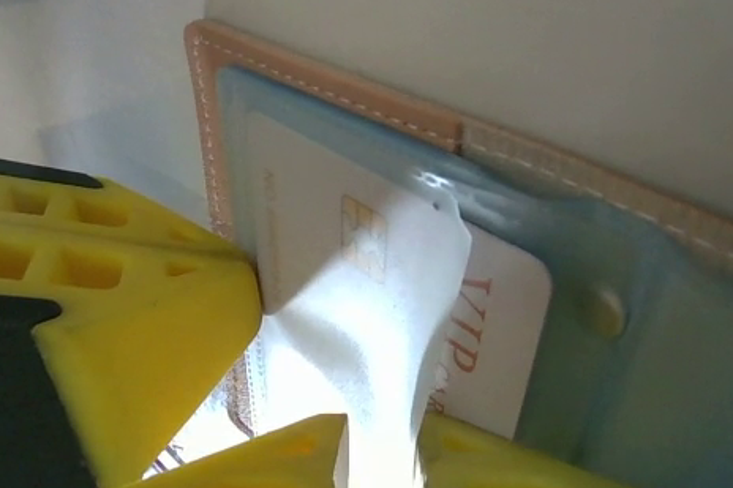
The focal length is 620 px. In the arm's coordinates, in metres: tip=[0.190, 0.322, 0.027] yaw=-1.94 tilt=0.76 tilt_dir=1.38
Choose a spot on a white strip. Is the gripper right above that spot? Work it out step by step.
White strip: pixel (387, 300)
Going straight down, the gripper lands at: (407, 416)
Gap right in the image ≈ -0.006 m
Gap up in the image ≈ 0.020 m
Image right, in the arm's axes = (cos(yaw), sin(yaw)) = (cos(-1.94), sin(-1.94)) = (-0.361, -0.933)
Image up, in the arm's axes = (-sin(yaw), cos(yaw)) = (0.933, -0.361)
Move = gap right × image right + gap up × image up = -0.006 × (-0.361, -0.933) + 0.020 × (0.933, -0.361) = (0.021, -0.002) m
Target = tip + move = (0.190, 0.322) + (0.021, -0.002) = (0.211, 0.320) m
Length of the move = √(0.021² + (-0.002)²) = 0.021 m
Lined up (within 0.02 m)? 0.021 ≥ 0.02, so no
